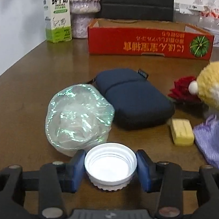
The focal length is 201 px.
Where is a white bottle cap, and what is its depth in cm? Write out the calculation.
Location: (111, 165)
Opposite edges: (110, 142), (110, 191)
Apparent span = 191 - 142 = 49 px
Physical span ~ 3.6 cm
Depth = focal length * physical span / apparent span = 201 * 3.6 / 49 = 14.8 cm
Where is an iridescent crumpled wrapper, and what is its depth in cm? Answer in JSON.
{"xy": [78, 119], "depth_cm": 15.1}
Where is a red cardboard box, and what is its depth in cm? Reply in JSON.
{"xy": [150, 41], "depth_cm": 46.7}
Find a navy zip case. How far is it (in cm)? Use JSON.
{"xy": [134, 97], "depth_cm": 23.9}
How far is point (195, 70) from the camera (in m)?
0.412
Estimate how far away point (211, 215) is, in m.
0.053
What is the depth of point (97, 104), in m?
0.161
